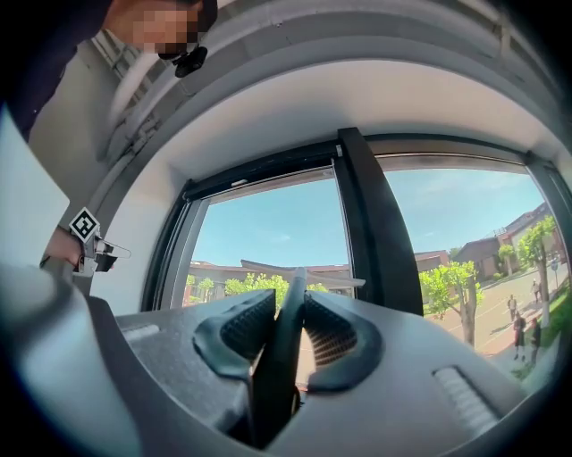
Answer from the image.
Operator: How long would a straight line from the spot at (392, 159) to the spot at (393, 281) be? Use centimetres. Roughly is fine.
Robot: 45 cm
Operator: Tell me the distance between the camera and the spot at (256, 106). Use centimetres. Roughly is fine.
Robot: 38 cm
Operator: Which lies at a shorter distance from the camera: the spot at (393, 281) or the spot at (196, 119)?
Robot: the spot at (393, 281)
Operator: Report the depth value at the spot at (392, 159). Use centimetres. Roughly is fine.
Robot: 40 cm
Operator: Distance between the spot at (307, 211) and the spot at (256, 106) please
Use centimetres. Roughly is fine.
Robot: 43 cm
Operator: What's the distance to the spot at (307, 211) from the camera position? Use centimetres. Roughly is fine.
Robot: 50 cm
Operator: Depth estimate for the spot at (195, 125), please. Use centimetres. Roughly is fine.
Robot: 41 cm
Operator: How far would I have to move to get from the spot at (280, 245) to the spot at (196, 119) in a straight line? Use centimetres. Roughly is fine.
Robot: 61 cm
